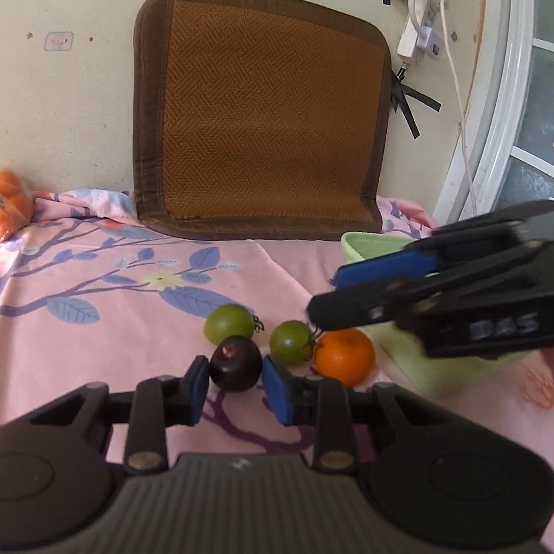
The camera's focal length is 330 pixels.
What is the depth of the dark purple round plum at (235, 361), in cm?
15.1
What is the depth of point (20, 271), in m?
0.215
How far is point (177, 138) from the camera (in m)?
0.347
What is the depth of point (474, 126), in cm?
48.3
